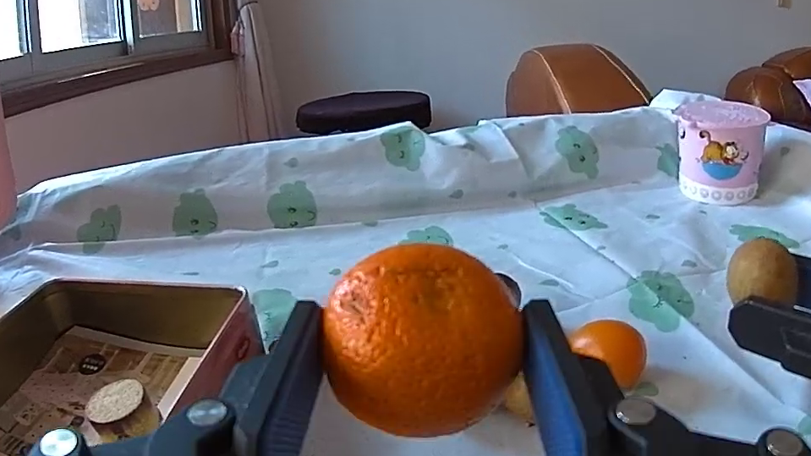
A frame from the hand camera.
Depth-wise, of the pink tin and the large orange @ column 419, row 322, the nearer is the large orange.
Measured across, the large orange @ column 419, row 322 comes to 0.042 m.
